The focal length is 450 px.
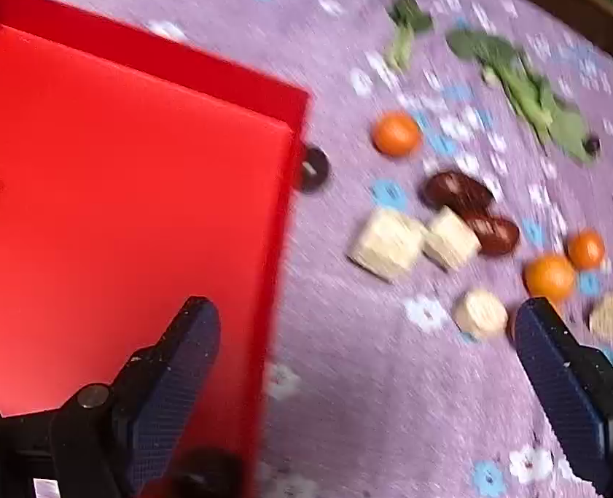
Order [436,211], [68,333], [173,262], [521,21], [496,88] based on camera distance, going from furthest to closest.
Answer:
[521,21] → [496,88] → [436,211] → [173,262] → [68,333]

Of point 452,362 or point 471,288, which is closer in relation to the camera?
point 452,362

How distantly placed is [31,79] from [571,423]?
30.0cm

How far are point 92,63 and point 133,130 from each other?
0.063 meters

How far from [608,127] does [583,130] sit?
0.093 metres

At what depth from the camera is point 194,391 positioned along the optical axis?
107 mm

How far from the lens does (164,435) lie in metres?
0.088

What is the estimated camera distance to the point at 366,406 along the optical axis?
209 millimetres

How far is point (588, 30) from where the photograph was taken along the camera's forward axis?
115.4 cm

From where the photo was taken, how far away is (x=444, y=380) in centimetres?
22.8

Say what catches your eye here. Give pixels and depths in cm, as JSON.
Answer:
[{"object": "table", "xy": [407, 420], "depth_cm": 21.1}, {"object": "red tray", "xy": [79, 245], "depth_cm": 19.7}]

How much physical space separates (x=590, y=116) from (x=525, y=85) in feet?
0.464

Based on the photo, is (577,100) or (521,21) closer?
(577,100)

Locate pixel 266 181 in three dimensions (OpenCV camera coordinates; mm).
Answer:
(-23, -38, 255)

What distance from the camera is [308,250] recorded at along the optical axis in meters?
0.246

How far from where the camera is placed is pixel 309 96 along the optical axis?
0.842 feet

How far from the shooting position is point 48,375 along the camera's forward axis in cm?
16.5

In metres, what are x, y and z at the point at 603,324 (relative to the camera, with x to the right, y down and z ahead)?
(0.210, 0.063, 0.270)
